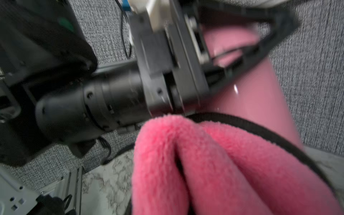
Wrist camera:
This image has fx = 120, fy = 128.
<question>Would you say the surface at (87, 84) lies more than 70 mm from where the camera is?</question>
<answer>Yes</answer>
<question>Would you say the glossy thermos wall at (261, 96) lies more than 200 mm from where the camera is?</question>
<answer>No</answer>
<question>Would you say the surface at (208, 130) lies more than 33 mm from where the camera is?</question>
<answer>Yes</answer>
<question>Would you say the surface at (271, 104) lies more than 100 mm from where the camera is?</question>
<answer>No</answer>
